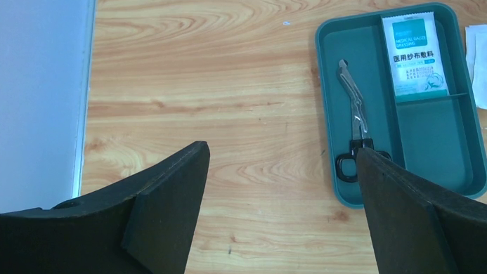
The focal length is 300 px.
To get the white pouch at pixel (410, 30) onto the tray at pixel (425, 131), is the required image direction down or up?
down
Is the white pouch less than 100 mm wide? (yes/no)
yes
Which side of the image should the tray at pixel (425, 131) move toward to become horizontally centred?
left
